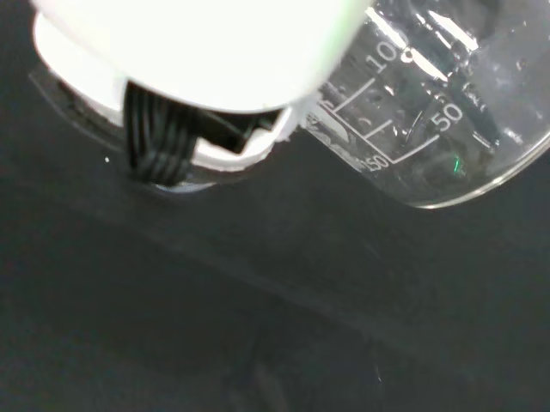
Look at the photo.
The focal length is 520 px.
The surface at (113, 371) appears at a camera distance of twenty-four centimetres.
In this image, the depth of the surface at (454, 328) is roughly twenty-nine centimetres.
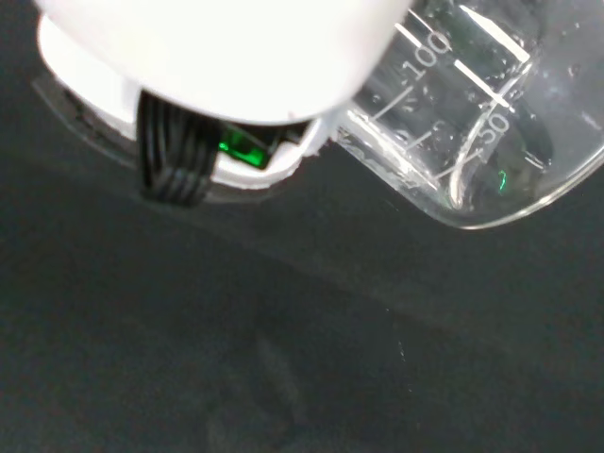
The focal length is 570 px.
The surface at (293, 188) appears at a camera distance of twenty-six centimetres.
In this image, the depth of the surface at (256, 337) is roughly twenty-four centimetres.
